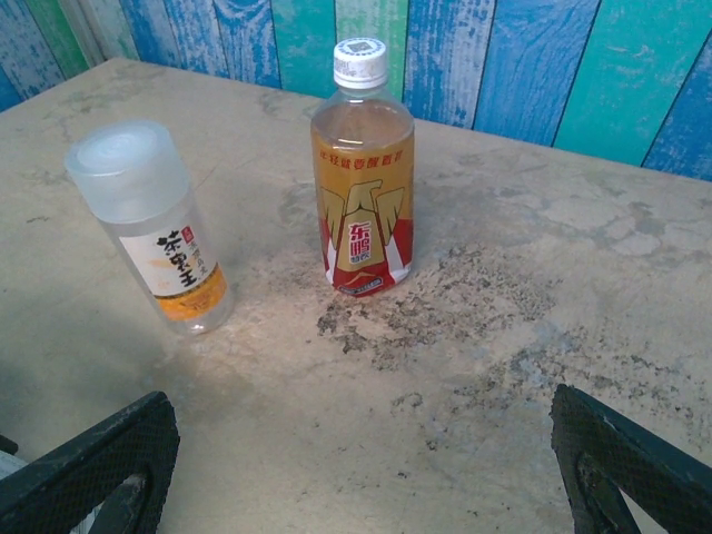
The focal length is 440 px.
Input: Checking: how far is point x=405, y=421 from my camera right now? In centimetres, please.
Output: 28.3 centimeters.
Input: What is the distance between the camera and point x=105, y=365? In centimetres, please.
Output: 31.9 centimeters.
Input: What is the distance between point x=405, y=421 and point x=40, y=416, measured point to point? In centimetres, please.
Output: 24.8 centimeters.
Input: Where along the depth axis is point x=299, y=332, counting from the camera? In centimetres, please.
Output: 33.3 centimeters.
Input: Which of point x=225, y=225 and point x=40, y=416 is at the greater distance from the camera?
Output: Point x=225, y=225.
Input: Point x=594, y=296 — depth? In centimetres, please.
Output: 34.5 centimeters.
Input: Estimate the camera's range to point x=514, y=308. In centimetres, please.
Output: 34.0 centimeters.
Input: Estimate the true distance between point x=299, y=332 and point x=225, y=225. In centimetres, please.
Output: 15.0 centimeters.
